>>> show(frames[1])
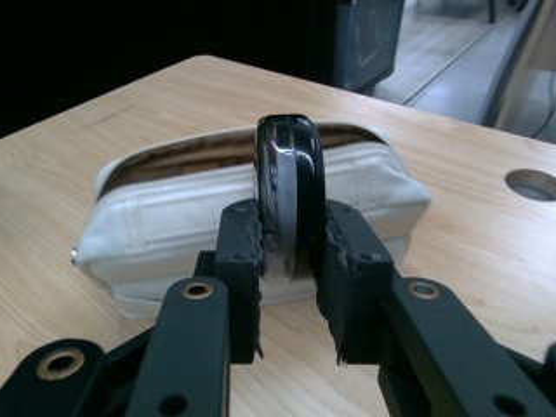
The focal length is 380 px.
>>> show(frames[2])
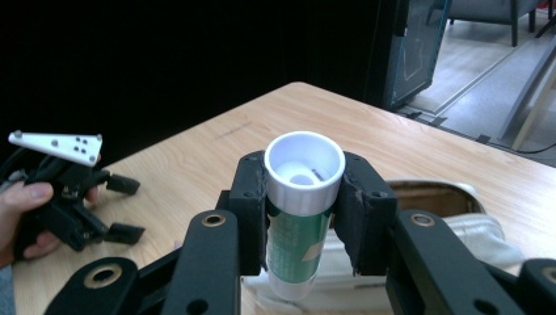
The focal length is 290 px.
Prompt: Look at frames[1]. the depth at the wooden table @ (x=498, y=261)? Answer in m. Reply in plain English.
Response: The depth is 0.294m.

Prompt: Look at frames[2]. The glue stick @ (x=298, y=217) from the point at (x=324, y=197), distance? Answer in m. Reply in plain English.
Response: approx 0.011m

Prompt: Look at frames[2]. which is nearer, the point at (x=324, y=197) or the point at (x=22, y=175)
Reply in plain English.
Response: It's the point at (x=324, y=197).

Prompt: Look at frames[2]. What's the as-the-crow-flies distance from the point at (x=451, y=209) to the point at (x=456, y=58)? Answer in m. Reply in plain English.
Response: Roughly 2.659m.

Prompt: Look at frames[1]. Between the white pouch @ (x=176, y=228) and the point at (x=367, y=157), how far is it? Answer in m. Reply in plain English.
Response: Best guess: 0.106m.

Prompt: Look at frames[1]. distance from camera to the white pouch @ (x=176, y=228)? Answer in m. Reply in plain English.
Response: It's about 0.190m away.

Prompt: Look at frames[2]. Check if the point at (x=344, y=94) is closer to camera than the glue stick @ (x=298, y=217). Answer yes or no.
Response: no

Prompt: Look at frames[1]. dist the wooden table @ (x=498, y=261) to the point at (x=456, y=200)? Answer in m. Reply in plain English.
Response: That's roughly 0.072m.

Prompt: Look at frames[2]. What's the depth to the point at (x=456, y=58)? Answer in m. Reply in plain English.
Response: Approximately 2.369m.

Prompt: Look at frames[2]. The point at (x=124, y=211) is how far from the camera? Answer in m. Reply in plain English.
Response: 0.393m.

